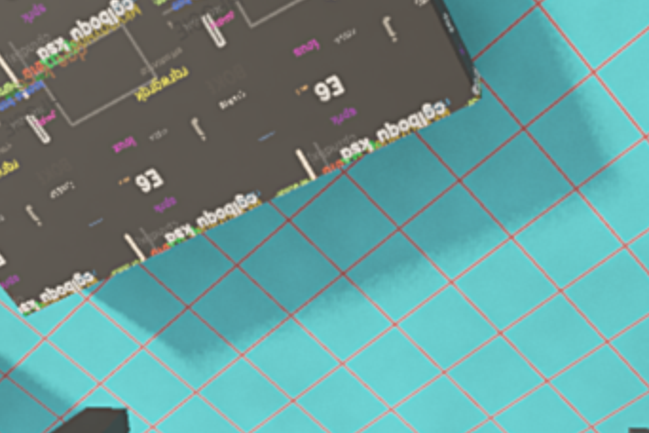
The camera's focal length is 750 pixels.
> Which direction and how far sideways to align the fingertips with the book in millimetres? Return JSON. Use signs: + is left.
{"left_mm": 75}
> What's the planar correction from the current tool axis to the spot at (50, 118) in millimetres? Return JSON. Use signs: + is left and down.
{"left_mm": 100, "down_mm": -33}
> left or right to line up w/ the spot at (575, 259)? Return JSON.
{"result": "right"}
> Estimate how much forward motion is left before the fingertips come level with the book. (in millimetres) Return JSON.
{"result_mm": 92}
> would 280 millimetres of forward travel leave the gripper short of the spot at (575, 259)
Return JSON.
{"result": false}
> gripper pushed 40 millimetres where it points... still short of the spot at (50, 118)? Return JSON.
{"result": true}
